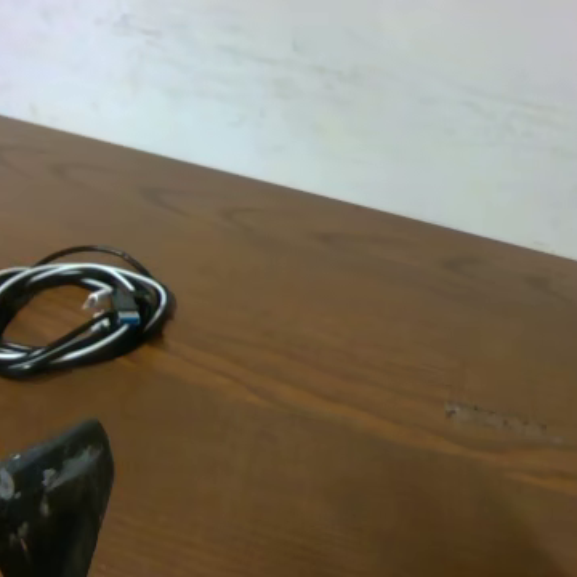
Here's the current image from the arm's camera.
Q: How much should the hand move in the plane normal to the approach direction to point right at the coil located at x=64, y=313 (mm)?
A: 214 mm left, 100 mm down
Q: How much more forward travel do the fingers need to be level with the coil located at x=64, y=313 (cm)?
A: 26 cm
